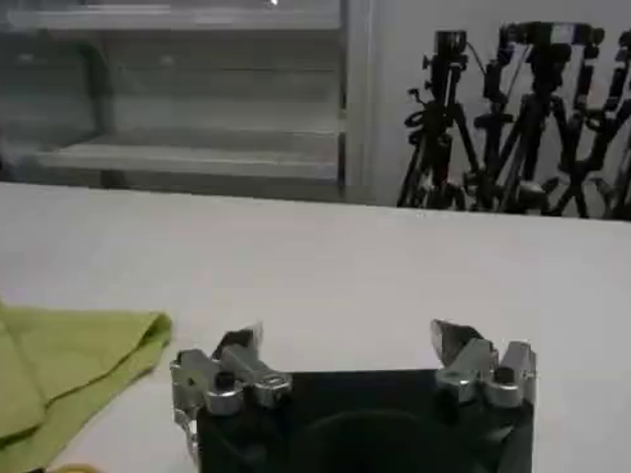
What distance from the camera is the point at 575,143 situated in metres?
1.182

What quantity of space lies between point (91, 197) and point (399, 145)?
1109 millimetres

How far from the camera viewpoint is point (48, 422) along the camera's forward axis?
28.4 cm

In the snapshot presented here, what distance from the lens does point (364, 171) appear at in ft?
5.162

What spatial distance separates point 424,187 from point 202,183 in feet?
2.745

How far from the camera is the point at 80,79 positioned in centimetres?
146.7

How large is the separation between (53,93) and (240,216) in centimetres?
109.9

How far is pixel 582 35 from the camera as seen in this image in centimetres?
105.1

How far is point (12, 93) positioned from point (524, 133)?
142.1 cm

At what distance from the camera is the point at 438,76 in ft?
3.607

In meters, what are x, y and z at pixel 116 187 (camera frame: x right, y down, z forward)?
(-0.759, -0.188, 1.674)

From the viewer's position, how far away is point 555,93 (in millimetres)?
1216

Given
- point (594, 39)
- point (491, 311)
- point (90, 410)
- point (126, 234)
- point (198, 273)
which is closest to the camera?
point (90, 410)

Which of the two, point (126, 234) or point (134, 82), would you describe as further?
point (134, 82)

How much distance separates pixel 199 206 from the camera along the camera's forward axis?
0.666 meters

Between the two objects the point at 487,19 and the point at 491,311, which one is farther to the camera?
the point at 487,19

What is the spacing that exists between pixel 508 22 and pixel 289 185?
0.920m

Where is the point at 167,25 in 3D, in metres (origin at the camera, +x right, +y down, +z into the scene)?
(-0.357, -0.512, 1.058)

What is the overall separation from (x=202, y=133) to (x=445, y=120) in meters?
0.840

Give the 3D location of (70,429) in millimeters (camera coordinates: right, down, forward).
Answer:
(-157, 124, 278)

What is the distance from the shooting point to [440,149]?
105.6 cm

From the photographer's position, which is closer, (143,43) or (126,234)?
(126,234)

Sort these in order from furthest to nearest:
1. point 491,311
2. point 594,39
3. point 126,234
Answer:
point 594,39 → point 126,234 → point 491,311
